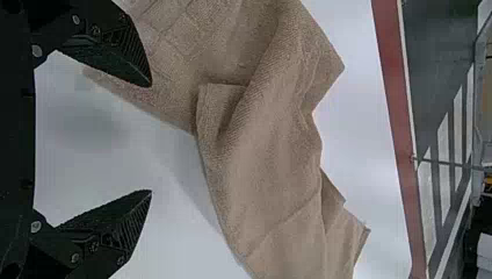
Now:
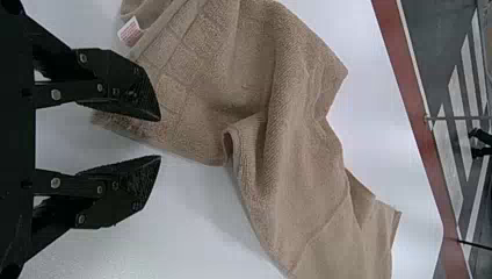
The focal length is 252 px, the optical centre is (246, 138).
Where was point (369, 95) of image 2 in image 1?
[362, 125]
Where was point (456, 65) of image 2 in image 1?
[447, 112]
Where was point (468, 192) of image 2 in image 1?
[441, 236]
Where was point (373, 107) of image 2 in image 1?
[363, 137]
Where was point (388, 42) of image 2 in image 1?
[387, 79]
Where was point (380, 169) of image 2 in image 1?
[361, 196]
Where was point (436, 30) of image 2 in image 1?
[434, 76]
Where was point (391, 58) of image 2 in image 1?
[388, 95]
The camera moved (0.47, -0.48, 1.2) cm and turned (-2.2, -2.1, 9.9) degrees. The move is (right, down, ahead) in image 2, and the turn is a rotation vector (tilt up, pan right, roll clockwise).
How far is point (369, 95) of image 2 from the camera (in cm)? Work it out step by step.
Same point in image 1: (362, 125)
Lens distortion: small
Without the rotation = (362, 125) rotated by (2.2, 2.1, -9.9) degrees = (369, 94)
Shift in y = 94 − 95 = -1 px, too small to triangulate
Depth ≈ 45.9 cm
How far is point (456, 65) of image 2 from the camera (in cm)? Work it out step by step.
Same point in image 1: (447, 112)
Lens distortion: small
Without the rotation = (447, 112) rotated by (2.2, 2.1, -9.9) degrees = (455, 65)
Shift in x = 455 − 456 = -1 px, too small to triangulate
Depth ≈ 394.9 cm
